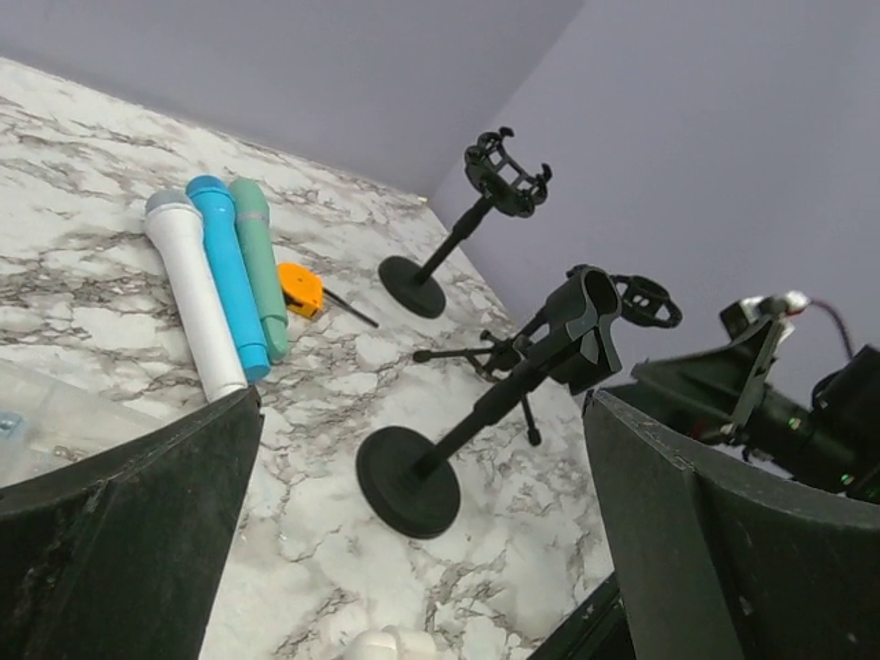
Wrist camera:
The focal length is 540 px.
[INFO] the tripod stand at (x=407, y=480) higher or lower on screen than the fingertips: lower
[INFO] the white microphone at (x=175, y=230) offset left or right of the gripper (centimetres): left: 23
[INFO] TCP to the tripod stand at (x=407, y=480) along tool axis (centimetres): 13
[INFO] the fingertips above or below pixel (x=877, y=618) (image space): above
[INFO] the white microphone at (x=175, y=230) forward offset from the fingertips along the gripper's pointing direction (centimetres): 29
